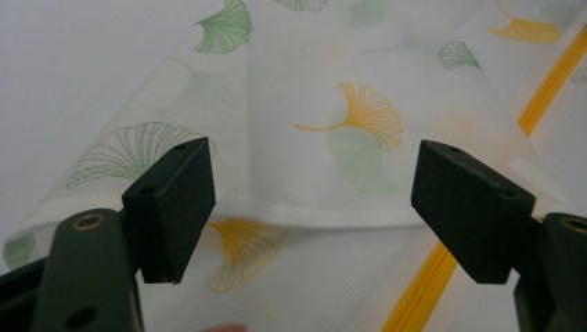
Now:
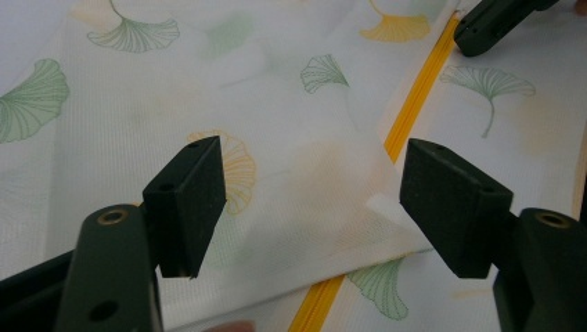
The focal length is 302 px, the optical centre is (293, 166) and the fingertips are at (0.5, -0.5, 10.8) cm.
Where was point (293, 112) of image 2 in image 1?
[433, 82]
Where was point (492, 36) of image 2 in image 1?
out of view
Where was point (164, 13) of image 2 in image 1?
out of view
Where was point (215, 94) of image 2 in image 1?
[360, 56]
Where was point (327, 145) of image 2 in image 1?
[465, 114]
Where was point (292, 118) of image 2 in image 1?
[432, 87]
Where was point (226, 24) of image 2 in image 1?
[366, 2]
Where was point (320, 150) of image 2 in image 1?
[459, 116]
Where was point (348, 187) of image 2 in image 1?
[487, 149]
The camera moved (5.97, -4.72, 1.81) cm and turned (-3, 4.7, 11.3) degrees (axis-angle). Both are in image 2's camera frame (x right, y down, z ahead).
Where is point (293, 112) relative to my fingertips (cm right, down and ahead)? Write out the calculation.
Match in image 1: (433, 82)
Lens distortion: small
Corrected for the turn = (433, 82) rotated by (3, -4.7, -11.3) degrees = (386, 44)
Shift in x = 386 - 293 = 93 px
Pixels from centre = 386 - 293 = 93 px
Depth = (focal length · move right - pixels from centre · move ahead) / shift = (302 · 5.97 - 93 · 1.81) / 93 = (1802.94 - 168.33) / 93 = 1634.61 / 93 = 17.6 cm
Right of the camera = (x - centre x) · depth / focal length = (293 - 293) · 17.6 / 302 = 0.0 cm
Down from the camera = (y - centre y) · depth / focal length = (112 - 166) · 17.6 / 302 = -3.1 cm
Offset = (right, down, depth) - fingertips = (0.0, -3.1, 17.6) - (0.5, -0.5, 10.8) = (-0.5, -2.6, 6.8) cm
If I closed now, would that point be between the fingertips? no
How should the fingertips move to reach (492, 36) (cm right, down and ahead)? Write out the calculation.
Match in image 1: out of view, so can't triangulate
Estimated depth ≈ 19.0 cm
Right of the camera ≈ 12.7 cm
Down from the camera ≈ -8.3 cm
Offset = (right, down, depth) - fingertips = (12.7, -8.3, 19.0) - (0.5, -0.5, 10.8) = (12.2, -7.8, 8.2) cm
If I closed now, would that point be between the fingertips? no
